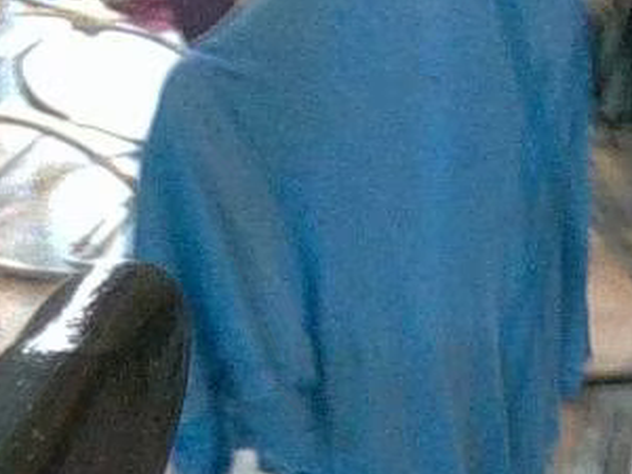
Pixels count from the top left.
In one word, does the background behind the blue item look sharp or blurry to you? Blurry
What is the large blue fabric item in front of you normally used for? Wearing as clothing
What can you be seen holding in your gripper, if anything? Nothing that can be seen
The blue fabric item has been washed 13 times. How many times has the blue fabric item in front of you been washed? It has been washed 13 times.
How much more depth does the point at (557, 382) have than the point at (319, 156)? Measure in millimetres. about 311 mm
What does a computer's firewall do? A firewall monitors network traffic and blocks connections that its rules don't allow.
